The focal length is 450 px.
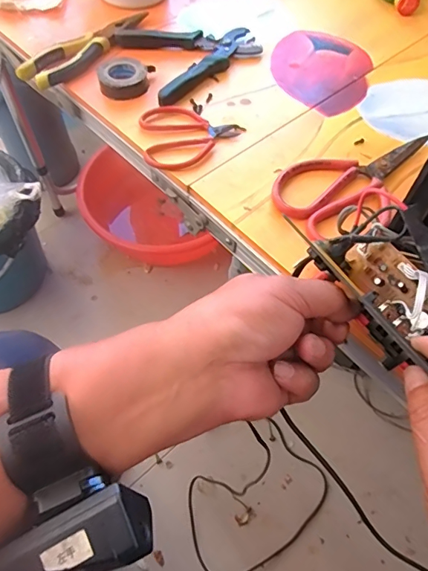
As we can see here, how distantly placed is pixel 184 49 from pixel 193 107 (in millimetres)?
110

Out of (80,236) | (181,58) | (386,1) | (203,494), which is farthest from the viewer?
(80,236)

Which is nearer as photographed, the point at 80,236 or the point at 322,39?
the point at 322,39

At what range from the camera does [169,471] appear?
804mm

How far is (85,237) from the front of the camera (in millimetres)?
1087

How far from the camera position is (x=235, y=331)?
24.2 centimetres

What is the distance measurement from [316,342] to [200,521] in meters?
0.621

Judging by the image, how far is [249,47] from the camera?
547 millimetres

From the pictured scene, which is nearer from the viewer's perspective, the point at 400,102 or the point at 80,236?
the point at 400,102

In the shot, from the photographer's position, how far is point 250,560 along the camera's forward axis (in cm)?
73.7

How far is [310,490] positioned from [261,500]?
0.086m

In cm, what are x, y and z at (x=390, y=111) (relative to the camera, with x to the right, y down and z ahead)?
(19.6, -19.3, 50.0)

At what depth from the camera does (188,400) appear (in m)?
0.241

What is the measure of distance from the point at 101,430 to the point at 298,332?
0.120 meters

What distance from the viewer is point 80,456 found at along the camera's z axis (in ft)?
0.730

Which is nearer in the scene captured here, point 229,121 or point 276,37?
point 229,121

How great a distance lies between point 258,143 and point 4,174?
619 mm

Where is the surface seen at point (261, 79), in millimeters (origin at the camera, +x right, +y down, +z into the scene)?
(55, -242, 527)

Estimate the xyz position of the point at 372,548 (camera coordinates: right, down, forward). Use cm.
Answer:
(25.5, 42.2, 72.2)

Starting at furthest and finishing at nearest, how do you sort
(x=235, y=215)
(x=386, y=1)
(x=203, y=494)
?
(x=203, y=494)
(x=386, y=1)
(x=235, y=215)

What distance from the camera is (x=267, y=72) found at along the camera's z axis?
1.749ft

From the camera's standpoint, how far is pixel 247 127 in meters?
0.480

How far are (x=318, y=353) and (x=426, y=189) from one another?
13.6 cm
